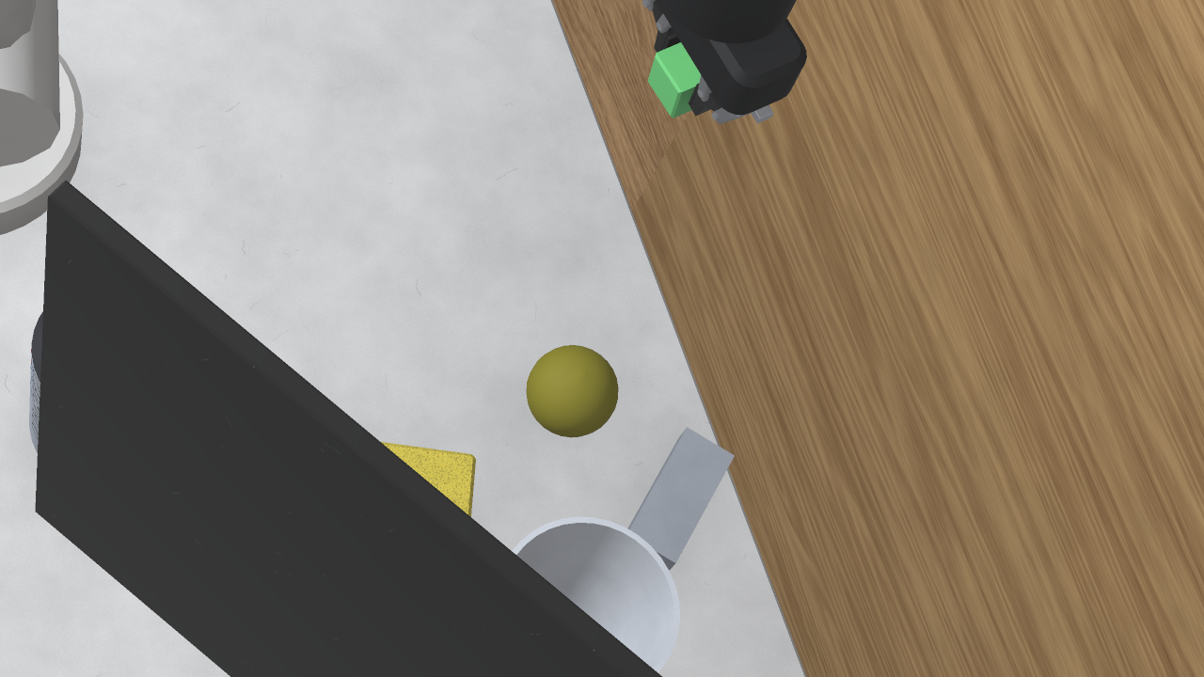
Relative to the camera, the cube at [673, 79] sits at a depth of 4 ft.
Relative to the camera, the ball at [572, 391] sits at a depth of 4 ft.
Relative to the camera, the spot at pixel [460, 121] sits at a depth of 4 ft.
